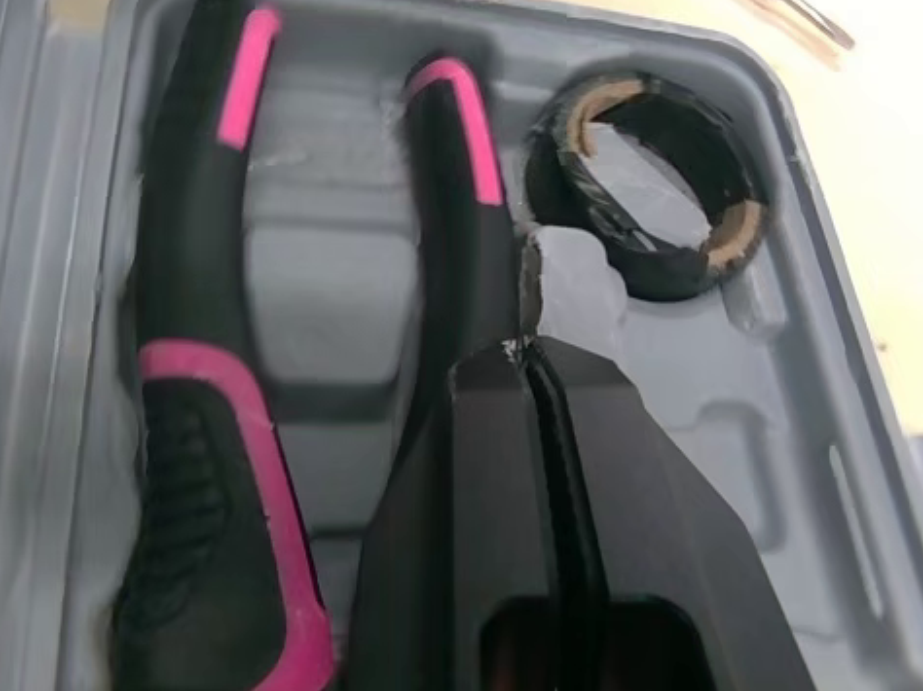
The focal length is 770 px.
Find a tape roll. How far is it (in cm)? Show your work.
Position in the image: (645, 193)
Endpoints: (552, 103), (746, 259)
Size in the image = √((746 − 552)² + (259 − 103)²) = 249 px
Actual size ≈ 4.5 cm
Depth = focal length × actual size ÷ size in the image = 770 × 4.5 ÷ 249 = 13.9 cm
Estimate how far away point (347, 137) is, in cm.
13.6
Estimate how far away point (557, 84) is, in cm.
14.4
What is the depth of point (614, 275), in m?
0.123
